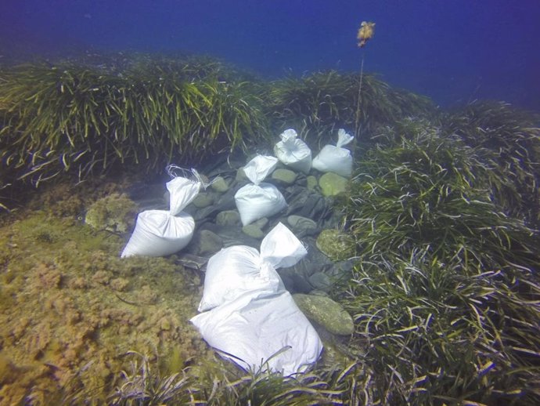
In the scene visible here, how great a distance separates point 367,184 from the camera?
347cm

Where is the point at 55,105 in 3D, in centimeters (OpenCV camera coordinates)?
(-274, -124, 318)

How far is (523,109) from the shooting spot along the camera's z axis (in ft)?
20.1

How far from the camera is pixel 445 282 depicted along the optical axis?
7.54 feet

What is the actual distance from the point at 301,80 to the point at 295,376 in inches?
208

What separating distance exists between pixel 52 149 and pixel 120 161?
73cm

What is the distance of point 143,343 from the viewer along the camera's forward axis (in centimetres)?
183

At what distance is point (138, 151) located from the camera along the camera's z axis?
357 centimetres

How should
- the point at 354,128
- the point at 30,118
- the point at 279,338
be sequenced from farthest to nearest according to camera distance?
the point at 354,128 > the point at 30,118 > the point at 279,338

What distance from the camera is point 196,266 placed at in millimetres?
2926

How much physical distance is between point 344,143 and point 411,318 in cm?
304

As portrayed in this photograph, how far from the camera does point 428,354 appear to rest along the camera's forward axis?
1933mm

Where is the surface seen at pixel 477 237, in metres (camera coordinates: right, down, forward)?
(2.18, 0.37, 2.63)

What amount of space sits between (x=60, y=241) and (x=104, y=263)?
0.73 m

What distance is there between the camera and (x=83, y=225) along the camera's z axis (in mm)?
3070

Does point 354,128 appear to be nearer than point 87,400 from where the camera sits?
No

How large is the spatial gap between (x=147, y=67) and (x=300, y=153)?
3990 millimetres

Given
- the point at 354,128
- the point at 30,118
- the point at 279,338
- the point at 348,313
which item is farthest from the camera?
the point at 354,128

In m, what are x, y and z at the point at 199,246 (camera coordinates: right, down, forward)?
(-0.90, 0.56, 3.21)

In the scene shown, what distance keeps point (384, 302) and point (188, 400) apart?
182 cm

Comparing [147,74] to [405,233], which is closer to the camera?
[405,233]

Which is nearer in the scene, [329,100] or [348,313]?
[348,313]

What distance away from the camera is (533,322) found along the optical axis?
2.05 meters
